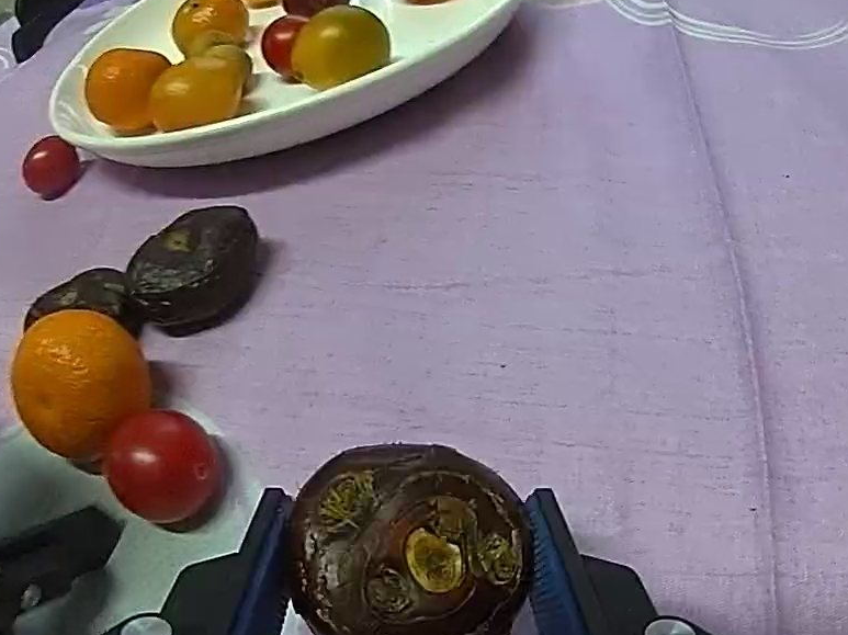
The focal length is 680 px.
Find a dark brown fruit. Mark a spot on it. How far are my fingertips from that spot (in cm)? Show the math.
Where the fingertips would meet: pixel (416, 522), depth ≈ 12.9 cm
Dark brown fruit: pixel (409, 541), depth ≈ 10.3 cm
Forward = object depth − fingertip depth = 10.3 − 12.9 = -2.6 cm
Right of the fingertips ≈ -0.1 cm
Down from the fingertips ≈ -0.4 cm
Straight-line distance = √(forward² + right² + down²) = √((-2.6)² + (-0.1)² + (-0.4)²) = 2.6 cm
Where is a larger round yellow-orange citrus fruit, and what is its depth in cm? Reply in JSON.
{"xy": [80, 373], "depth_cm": 16.6}
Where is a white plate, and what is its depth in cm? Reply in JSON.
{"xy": [373, 95], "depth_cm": 23.3}
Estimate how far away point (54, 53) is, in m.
0.44
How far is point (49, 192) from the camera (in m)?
0.30
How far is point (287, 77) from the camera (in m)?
0.30
